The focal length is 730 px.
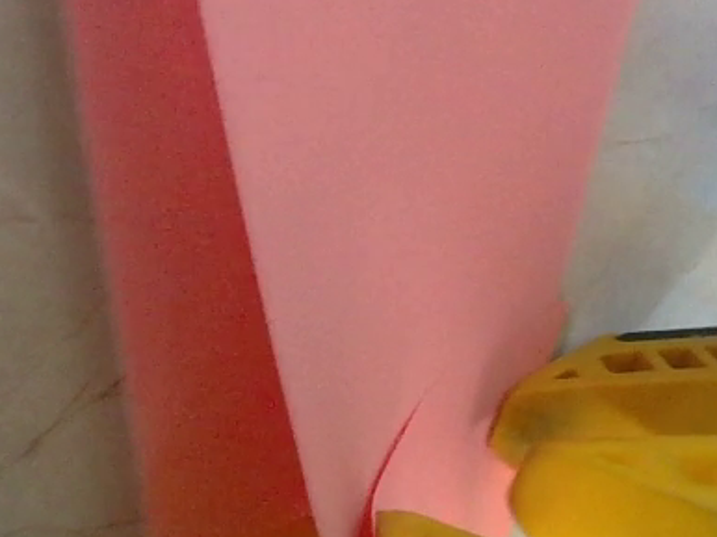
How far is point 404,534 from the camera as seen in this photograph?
0.265ft

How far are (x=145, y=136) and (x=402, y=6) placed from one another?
0.035 m

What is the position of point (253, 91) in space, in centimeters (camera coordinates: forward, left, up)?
(7.0, 1.0, 1.7)

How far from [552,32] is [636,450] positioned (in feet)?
0.225

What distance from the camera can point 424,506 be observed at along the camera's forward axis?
13.0cm

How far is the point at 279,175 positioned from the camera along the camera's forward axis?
0.077 m

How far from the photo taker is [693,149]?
18.1 centimetres

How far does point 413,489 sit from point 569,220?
2.29 inches

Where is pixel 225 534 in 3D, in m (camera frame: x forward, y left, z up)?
(0.094, 0.017, -0.034)

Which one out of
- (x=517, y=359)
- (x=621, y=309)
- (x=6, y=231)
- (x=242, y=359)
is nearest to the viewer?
(x=6, y=231)

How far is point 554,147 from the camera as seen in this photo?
12.3cm

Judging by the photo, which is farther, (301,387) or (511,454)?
(511,454)

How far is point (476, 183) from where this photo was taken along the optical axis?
0.108 metres

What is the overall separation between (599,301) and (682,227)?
0.155 ft

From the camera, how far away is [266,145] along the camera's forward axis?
0.074 m

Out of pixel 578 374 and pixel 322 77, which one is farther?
pixel 578 374

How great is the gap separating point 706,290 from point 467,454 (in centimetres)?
14.6

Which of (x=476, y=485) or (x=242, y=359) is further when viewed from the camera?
(x=476, y=485)

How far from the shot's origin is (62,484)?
72 mm

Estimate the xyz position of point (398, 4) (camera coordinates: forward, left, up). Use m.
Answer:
(0.081, -0.004, 0.029)

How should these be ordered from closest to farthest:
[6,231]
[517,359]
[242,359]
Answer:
1. [6,231]
2. [242,359]
3. [517,359]

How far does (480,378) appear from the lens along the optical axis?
5.24 inches

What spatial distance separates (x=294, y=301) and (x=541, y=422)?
0.079 m
